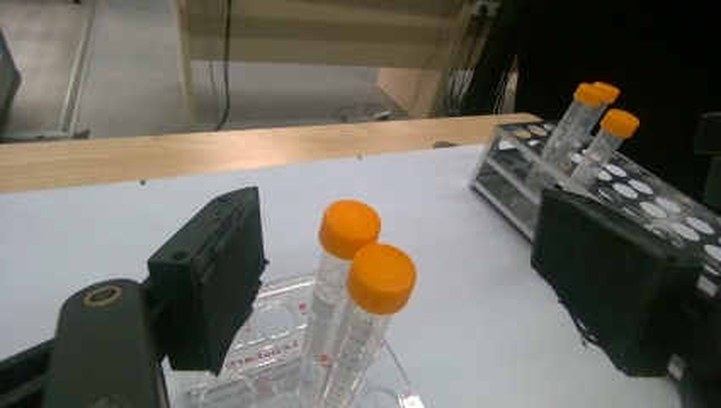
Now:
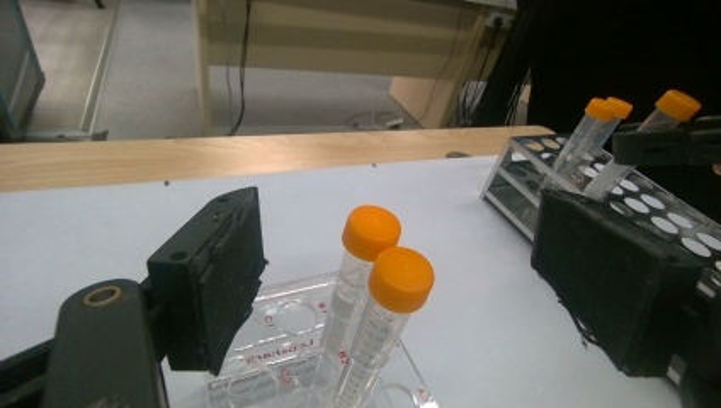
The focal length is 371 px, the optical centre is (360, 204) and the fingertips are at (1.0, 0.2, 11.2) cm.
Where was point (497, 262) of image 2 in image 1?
[486, 253]
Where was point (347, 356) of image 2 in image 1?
[329, 359]
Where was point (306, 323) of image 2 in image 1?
[286, 326]
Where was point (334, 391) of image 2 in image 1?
[318, 395]
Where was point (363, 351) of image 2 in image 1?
[344, 354]
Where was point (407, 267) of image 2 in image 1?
[386, 266]
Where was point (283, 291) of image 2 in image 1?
[262, 292]
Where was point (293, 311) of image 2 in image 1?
[272, 314]
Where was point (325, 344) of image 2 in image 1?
[308, 345]
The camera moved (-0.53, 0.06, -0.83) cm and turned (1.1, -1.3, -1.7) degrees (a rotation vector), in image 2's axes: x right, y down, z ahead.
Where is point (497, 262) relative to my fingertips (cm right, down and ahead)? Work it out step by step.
Match in image 1: (486, 253)
Lens distortion: small
Corrected for the turn = (486, 253) rotated by (-1.1, 1.3, 1.7) degrees = (494, 265)
Disparity in x = 494 - 497 = -3 px, too small to triangulate
Estimated depth ≈ 31.7 cm
Right of the camera = (x - centre x) * depth / focal length = (497 - 360) * 31.7 / 371 = 11.7 cm
Down from the camera = (y - centre y) * depth / focal length = (262 - 204) * 31.7 / 371 = 5.0 cm
From the fingertips = (right, down, depth) - fingertips = (11.7, 5.0, 31.7) - (1.0, 0.2, 11.2) = (10.7, 4.8, 20.5) cm
Between the fingers? no
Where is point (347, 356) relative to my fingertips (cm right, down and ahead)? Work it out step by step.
Match in image 1: (329, 359)
Lens distortion: small
Corrected for the turn = (329, 359) rotated by (-1.1, 1.3, 1.7) degrees = (333, 366)
Disparity in x = 333 - 347 = -14 px
Pixels from centre = 333 - 360 = -27 px
Depth = (focal length * move right - pixels from centre * move ahead) / disparity = (371 * (-0.53) - (-27) * (-0.83)) / (-14) = (-196.63 - 22.41) / (-14) = -219.04 / (-14) = 15.6 cm
Right of the camera = (x - centre x) * depth / focal length = (347 - 360) * 15.6 / 371 = -0.5 cm
Down from the camera = (y - centre y) * depth / focal length = (356 - 204) * 15.6 / 371 = 6.4 cm
From the fingertips = (right, down, depth) - fingertips = (-0.5, 6.4, 15.6) - (1.0, 0.2, 11.2) = (-1.5, 6.2, 4.4) cm
Between the fingers? no
